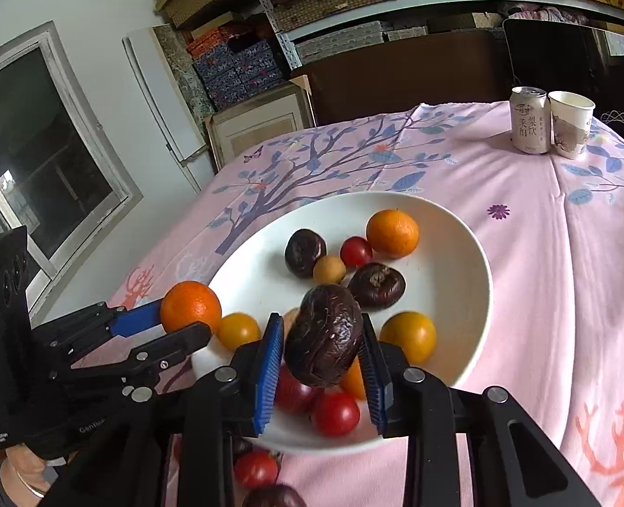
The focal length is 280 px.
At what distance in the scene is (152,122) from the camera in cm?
119.5

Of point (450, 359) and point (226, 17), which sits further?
point (226, 17)

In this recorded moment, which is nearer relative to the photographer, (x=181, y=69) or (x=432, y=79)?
(x=432, y=79)

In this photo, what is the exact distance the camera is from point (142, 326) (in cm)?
17.7

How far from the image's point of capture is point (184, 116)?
1345 millimetres

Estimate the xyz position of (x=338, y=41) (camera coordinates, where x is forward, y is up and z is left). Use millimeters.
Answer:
(970, 917, -107)

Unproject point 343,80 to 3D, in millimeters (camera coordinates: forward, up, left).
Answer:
(1048, 739, -130)

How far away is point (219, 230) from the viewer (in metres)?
0.440

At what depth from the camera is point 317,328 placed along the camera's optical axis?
0.324 feet

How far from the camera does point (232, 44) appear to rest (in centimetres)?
120.0

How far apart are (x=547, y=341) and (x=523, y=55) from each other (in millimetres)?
1038

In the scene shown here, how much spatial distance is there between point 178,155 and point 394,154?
1331 mm

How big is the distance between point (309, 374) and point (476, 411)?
0.198ft

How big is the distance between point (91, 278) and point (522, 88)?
4.929ft

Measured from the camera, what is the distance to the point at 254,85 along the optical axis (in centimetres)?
129.8

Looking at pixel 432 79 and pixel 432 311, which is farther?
pixel 432 79

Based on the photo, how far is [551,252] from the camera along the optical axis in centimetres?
18.9

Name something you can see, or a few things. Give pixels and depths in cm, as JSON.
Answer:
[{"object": "dark wrinkled fruit", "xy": [323, 335], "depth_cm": 9.7}]
